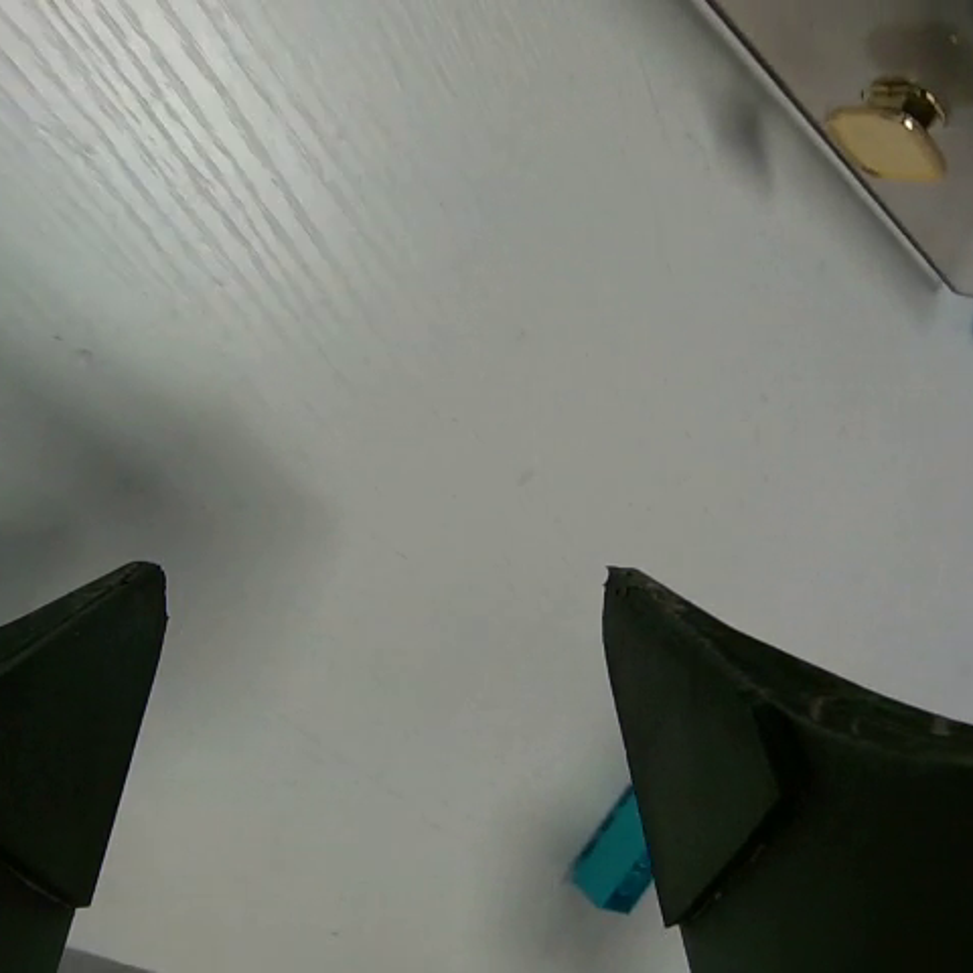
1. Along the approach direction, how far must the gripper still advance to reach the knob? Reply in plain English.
Still 5.4 in.
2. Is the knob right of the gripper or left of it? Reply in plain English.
The knob? right.
